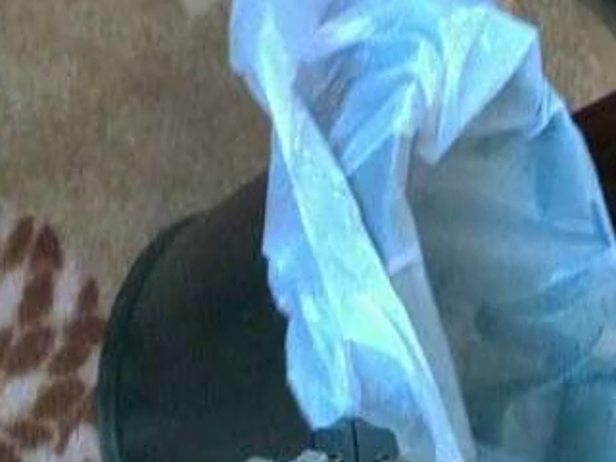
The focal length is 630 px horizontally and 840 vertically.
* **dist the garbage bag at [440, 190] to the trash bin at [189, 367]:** 17 cm
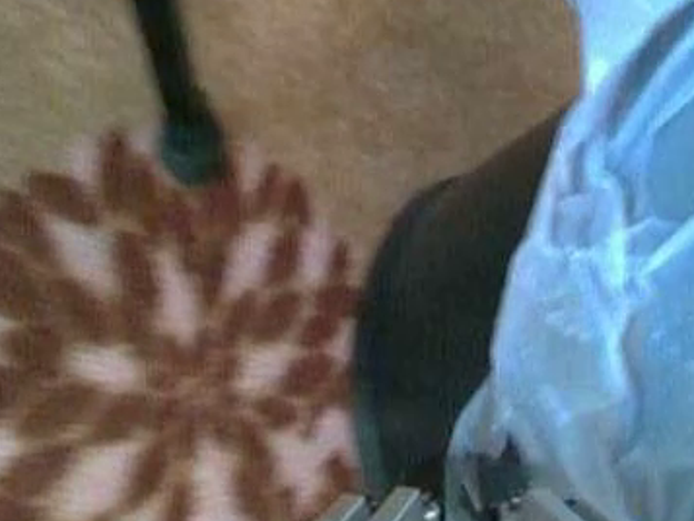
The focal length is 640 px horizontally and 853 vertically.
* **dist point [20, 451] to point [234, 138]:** 15 cm
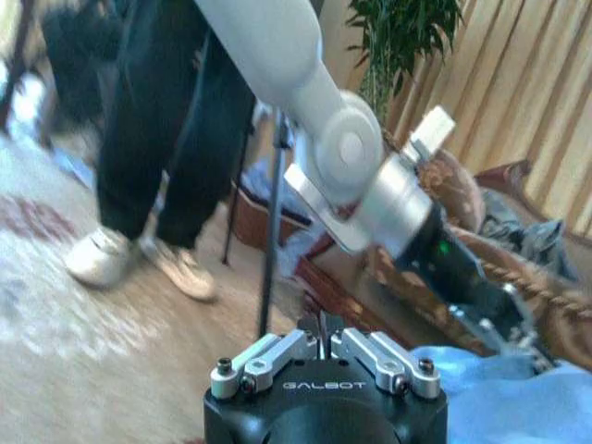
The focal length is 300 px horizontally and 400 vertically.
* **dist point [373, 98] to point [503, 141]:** 100 cm
